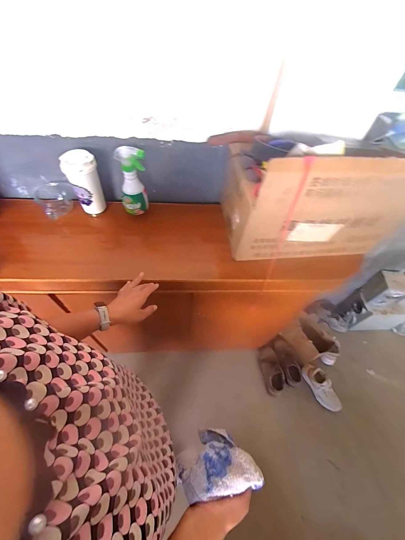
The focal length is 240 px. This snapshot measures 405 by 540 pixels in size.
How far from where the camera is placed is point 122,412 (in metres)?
0.291

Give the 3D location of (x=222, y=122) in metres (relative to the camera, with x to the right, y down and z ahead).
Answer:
(0.056, -0.404, 0.656)

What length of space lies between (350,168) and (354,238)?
281 mm

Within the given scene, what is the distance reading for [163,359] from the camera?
4.679 feet

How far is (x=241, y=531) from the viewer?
3.807ft

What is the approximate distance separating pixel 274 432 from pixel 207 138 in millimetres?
1402

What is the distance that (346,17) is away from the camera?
0.473m

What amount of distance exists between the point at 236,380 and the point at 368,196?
1.143 metres

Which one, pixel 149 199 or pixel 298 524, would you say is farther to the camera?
pixel 298 524

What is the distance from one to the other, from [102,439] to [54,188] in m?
0.768

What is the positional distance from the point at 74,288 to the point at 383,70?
0.984 m

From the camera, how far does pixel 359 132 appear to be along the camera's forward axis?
0.705 meters

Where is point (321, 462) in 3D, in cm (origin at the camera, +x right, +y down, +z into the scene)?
(61.5, 99.2, 123.6)

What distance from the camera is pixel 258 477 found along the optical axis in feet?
1.322

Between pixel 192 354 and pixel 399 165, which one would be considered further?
pixel 192 354

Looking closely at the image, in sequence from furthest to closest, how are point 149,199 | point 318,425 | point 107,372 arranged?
point 318,425
point 149,199
point 107,372

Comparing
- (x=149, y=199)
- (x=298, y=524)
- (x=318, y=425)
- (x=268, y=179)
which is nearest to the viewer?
(x=268, y=179)

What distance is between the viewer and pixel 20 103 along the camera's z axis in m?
0.568

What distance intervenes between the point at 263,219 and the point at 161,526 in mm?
542

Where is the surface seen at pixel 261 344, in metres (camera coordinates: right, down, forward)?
(0.339, 0.431, 1.377)

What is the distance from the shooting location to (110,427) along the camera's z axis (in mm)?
262

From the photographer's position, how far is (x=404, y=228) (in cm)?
108.2

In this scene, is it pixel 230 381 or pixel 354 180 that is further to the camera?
pixel 230 381
